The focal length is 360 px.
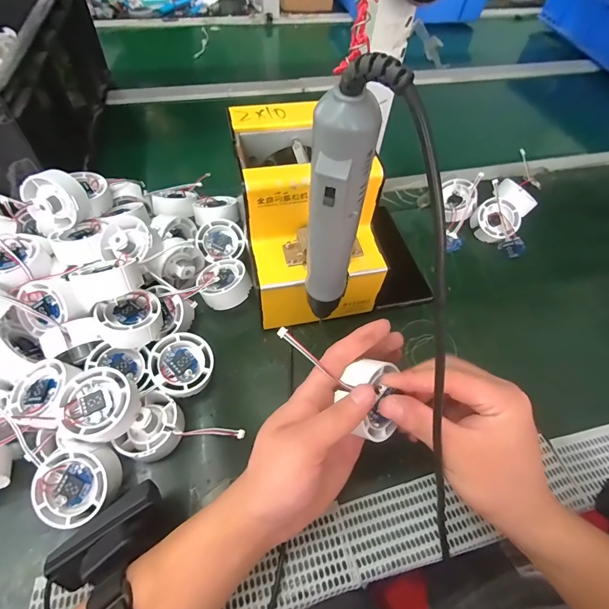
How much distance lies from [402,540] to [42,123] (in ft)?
1.980

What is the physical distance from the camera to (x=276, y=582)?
0.850ft

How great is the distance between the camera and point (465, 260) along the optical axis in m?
0.467

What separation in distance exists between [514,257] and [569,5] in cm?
88.4

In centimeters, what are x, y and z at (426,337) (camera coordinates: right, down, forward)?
(12.9, 3.4, 38.0)

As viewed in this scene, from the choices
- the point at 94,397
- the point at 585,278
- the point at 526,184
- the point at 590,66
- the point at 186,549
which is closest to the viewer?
the point at 186,549

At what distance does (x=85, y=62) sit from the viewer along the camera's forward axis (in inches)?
22.83

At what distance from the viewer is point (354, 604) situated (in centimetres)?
40.8

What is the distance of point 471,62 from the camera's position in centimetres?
99.9

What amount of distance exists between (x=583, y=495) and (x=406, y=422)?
203 millimetres

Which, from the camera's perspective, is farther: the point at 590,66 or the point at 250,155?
the point at 590,66

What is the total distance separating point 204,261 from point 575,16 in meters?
1.117

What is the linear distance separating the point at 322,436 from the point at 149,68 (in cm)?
121.9

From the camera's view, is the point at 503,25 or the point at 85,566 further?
the point at 503,25

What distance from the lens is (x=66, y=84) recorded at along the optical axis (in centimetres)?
48.7

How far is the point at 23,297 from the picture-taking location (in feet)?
1.064

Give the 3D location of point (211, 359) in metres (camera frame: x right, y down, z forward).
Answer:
(-0.085, 0.050, 0.328)

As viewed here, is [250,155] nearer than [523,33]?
Yes

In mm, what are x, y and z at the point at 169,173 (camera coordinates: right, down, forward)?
(-603, -586, 1602)

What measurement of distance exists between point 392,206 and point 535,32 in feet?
2.954

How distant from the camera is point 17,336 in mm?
328

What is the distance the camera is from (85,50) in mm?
585

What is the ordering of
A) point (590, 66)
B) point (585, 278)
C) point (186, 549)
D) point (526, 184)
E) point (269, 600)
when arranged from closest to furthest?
point (186, 549), point (269, 600), point (585, 278), point (526, 184), point (590, 66)
